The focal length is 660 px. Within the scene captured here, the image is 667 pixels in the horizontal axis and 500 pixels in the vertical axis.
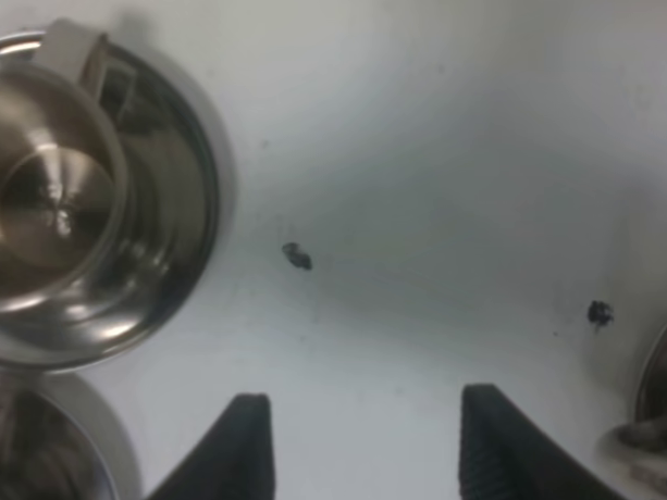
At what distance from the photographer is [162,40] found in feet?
0.649

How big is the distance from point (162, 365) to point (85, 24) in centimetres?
10.2

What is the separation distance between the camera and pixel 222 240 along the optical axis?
0.638ft

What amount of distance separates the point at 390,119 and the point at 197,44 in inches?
2.42

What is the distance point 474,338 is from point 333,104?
82 millimetres

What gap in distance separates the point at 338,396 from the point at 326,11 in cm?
11.6

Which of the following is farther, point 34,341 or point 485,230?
point 485,230

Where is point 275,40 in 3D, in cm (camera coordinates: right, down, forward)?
(-1.7, -6.3, 20.1)

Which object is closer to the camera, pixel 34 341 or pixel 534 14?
pixel 34 341

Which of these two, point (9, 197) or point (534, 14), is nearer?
point (9, 197)

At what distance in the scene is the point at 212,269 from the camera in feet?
0.635

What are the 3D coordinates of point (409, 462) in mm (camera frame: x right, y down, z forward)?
(22, 62, 194)

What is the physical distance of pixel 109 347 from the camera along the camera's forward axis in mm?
186

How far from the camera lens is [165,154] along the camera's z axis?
18.9 cm

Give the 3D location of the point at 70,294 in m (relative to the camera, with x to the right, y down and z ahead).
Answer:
(-0.068, 0.011, 0.174)

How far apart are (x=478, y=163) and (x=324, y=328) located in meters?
0.068

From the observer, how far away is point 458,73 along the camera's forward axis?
204 mm

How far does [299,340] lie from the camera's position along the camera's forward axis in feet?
0.636

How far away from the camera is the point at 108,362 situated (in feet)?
0.622

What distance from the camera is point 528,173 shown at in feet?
0.666

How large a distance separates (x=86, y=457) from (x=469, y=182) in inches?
5.32
